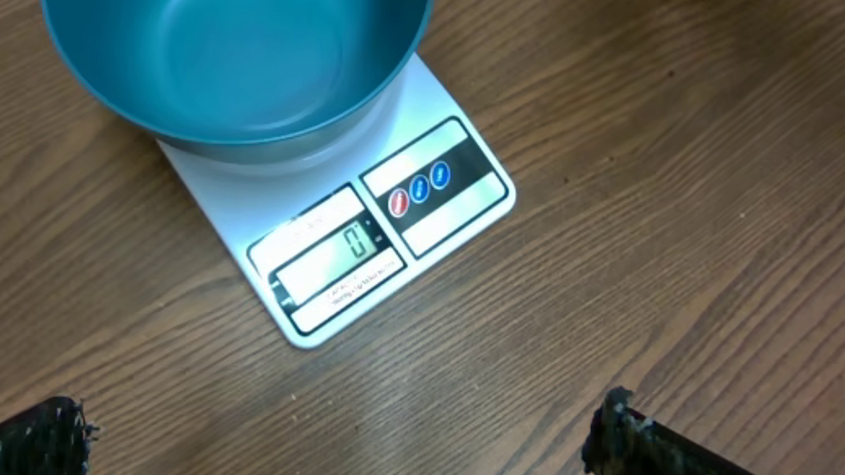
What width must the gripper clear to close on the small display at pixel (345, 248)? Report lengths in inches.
0.8 inches
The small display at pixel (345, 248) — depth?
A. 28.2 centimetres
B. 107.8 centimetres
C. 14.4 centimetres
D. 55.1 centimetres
A.
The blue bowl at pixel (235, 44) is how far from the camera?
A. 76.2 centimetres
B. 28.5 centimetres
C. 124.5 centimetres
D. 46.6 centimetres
B.
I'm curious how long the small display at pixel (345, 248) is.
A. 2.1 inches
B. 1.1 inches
A.
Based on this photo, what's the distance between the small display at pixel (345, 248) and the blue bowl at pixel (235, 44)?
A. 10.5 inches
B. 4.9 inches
B.
